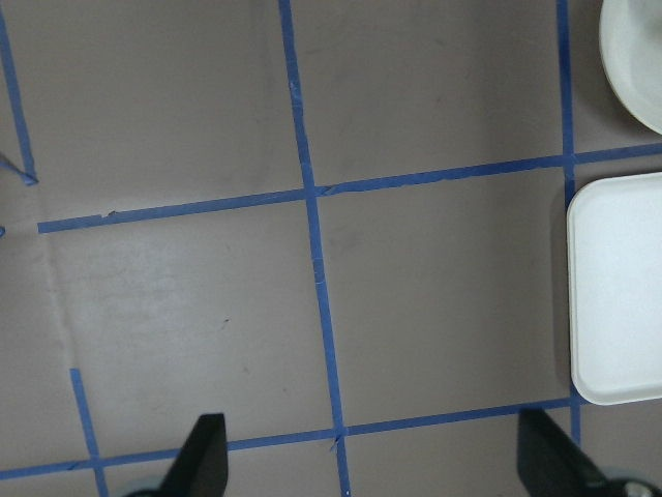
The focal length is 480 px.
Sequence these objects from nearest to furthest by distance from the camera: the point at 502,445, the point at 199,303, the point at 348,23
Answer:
the point at 348,23 < the point at 199,303 < the point at 502,445

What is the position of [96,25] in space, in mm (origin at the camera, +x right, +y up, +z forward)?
(-203, 191, 411)

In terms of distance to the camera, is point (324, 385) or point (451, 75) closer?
point (451, 75)

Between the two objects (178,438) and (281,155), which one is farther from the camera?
(178,438)

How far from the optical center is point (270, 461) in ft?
1.594

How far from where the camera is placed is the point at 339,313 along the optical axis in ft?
1.511

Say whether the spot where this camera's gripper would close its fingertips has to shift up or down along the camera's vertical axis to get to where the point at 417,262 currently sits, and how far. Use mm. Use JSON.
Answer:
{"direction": "up", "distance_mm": 45}

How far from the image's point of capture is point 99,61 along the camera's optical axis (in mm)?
416

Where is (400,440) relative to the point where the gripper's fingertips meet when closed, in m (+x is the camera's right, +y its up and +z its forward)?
(0.056, -0.136, 0.325)

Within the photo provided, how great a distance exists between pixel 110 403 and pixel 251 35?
0.370 meters

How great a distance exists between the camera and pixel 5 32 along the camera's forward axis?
409mm

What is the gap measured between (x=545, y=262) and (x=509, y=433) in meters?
0.178

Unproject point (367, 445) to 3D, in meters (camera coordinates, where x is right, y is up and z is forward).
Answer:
(0.035, -0.199, 0.486)

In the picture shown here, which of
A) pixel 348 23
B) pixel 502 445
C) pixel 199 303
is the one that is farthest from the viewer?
pixel 502 445

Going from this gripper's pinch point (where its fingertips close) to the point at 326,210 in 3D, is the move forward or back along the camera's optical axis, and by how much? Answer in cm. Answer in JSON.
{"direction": "forward", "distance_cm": 28.3}

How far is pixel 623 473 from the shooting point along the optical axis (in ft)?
1.634

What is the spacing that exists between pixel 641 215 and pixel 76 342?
1.796 feet

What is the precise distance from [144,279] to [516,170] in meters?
0.359

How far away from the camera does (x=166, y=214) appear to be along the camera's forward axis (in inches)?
17.30

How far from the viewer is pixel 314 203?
0.442 metres

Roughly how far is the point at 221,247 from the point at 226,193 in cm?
5.1

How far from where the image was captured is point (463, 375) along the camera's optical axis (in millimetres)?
475

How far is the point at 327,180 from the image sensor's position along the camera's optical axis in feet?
1.438

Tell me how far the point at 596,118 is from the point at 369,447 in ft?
1.248

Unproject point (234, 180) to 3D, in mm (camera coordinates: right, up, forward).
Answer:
(-90, 61, 436)

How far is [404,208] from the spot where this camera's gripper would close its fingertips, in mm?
304
